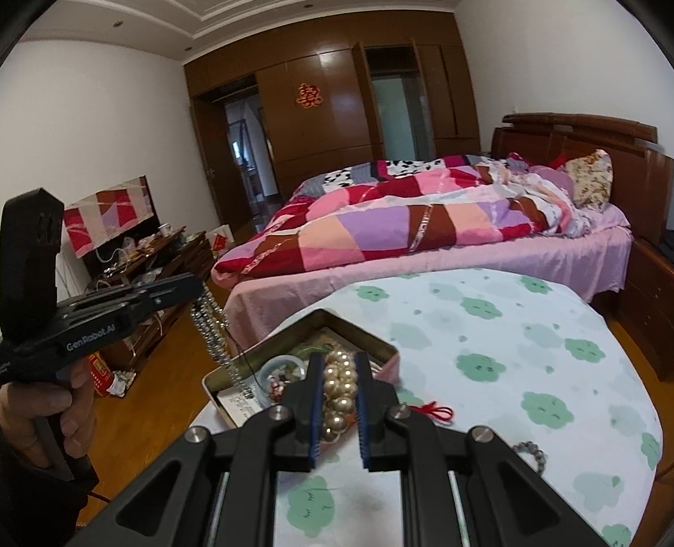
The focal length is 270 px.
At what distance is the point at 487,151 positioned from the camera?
274.8 cm

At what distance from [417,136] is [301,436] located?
13.136 ft

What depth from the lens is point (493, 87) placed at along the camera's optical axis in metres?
2.095

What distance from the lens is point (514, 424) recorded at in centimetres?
20.6

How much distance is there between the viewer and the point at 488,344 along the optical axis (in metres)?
0.314

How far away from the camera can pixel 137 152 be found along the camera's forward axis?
69.88 inches

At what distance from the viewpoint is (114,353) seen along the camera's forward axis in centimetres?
118.4

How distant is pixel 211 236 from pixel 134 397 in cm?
208.1

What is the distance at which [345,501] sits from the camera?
181 mm

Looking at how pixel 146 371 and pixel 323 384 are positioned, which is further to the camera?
pixel 146 371

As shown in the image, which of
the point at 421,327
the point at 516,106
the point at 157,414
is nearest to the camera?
the point at 421,327

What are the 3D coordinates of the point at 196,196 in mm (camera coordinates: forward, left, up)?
(2770, 1634, 927)

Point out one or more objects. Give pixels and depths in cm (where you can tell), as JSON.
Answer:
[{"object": "cluttered low cabinet", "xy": [157, 265], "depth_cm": 174.8}, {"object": "cream pearl necklace", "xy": [338, 384]}, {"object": "patchwork quilt", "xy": [410, 229], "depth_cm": 91.3}, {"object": "open metal tin", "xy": [379, 344], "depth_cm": 31.9}]

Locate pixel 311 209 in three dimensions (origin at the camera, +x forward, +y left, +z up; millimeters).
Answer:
(1213, 114, 293)

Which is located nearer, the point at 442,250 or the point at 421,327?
the point at 421,327

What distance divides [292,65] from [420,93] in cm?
154.8

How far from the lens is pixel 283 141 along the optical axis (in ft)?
9.780

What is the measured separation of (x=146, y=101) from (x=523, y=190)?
321.0 centimetres
